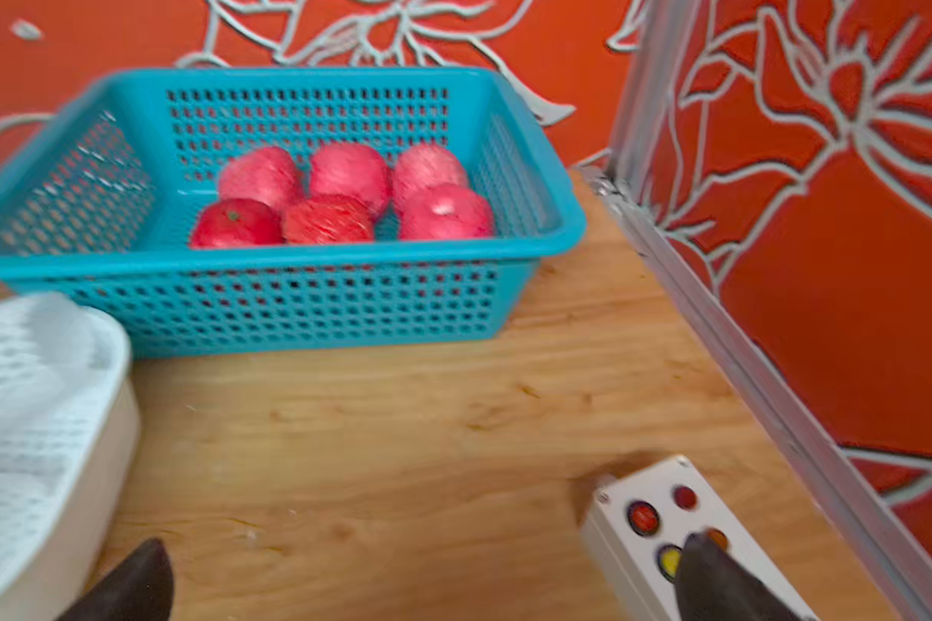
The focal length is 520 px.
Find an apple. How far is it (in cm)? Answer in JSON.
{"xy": [239, 221], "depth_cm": 35.9}
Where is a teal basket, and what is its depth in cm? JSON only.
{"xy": [80, 218], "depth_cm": 36.9}
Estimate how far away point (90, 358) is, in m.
0.282
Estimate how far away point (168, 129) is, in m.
0.478
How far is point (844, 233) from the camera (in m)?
0.345
